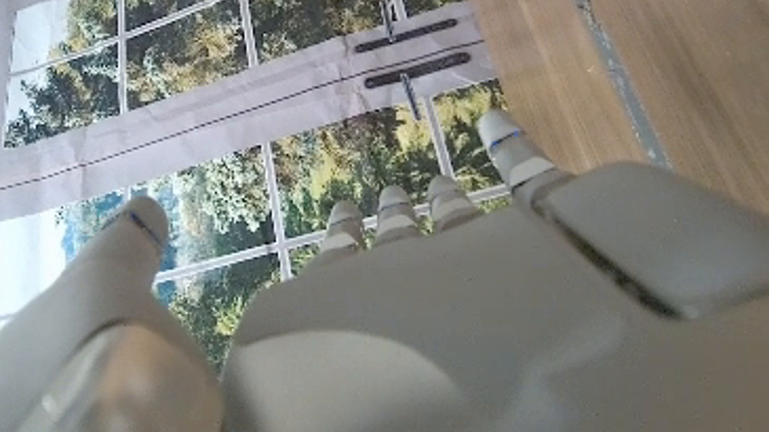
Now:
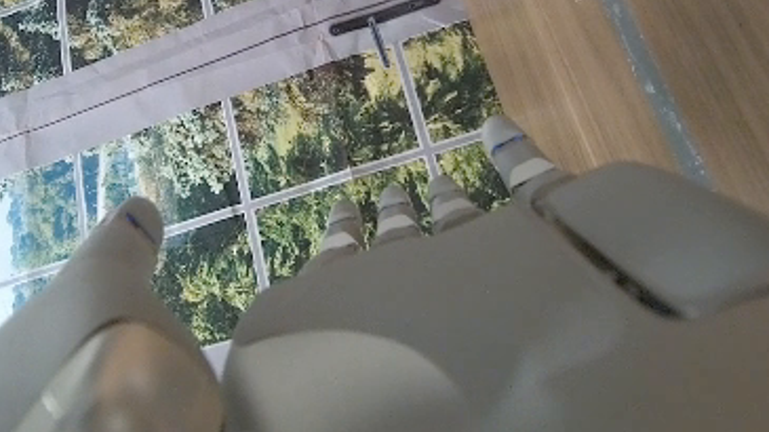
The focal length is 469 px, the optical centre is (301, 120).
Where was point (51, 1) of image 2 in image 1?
[113, 47]
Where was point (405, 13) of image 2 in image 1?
[436, 70]
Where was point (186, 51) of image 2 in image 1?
[231, 97]
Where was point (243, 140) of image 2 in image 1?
[280, 182]
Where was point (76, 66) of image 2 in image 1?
[132, 107]
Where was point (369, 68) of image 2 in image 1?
[401, 120]
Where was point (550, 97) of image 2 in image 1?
[571, 157]
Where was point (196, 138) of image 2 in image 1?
[237, 178]
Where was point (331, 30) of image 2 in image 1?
[366, 83]
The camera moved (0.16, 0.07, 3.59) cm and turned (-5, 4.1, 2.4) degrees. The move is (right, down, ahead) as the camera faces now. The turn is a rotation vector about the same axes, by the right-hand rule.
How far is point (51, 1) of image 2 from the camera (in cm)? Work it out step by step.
In image 1: (113, 47)
Lens distortion: small, but non-square pixels can throw off triangulation
Depth: about 61.8 cm
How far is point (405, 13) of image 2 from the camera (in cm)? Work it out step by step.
In image 1: (436, 70)
Lens distortion: small, but non-square pixels can throw off triangulation
Depth: about 50.9 cm
